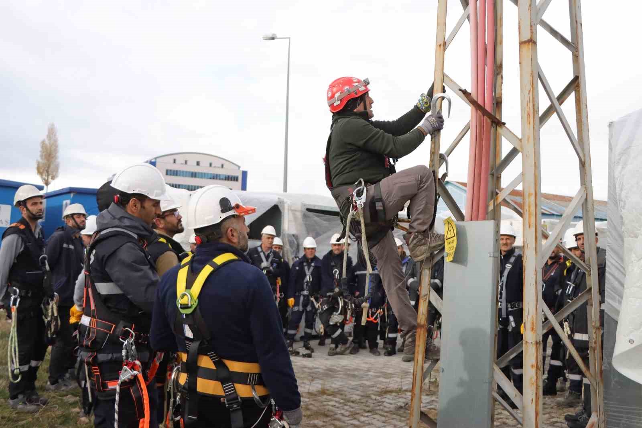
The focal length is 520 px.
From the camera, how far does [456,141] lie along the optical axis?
4875mm

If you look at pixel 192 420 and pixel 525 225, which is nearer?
pixel 192 420

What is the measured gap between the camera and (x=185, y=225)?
334 cm

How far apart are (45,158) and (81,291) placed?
49.8 m

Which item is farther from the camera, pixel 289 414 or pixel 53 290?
pixel 53 290

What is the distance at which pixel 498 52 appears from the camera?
4609 millimetres

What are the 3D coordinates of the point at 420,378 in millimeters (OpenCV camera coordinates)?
(865, 1429, 4500)

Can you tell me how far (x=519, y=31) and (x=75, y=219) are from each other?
24.3 ft

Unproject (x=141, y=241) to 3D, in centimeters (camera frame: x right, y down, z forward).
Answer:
(-139, 21, 401)

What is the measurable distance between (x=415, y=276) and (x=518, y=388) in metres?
4.09

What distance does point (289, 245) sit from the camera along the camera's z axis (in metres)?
13.2

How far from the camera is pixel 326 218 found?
14.3 meters

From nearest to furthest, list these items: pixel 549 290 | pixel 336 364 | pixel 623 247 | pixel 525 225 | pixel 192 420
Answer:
pixel 192 420 → pixel 525 225 → pixel 623 247 → pixel 549 290 → pixel 336 364

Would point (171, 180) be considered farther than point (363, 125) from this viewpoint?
Yes

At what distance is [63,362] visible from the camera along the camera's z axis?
7.43 metres

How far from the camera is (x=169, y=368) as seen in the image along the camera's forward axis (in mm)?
4809

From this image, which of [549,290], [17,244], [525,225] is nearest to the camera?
[525,225]

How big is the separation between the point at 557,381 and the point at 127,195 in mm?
8294

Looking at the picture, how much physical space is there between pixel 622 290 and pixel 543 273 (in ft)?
14.2

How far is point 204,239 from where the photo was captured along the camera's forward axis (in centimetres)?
323

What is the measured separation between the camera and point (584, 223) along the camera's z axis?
4.82 metres

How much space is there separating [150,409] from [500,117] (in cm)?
373

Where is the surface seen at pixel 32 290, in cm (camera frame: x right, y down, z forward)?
(-367, 97, 660)
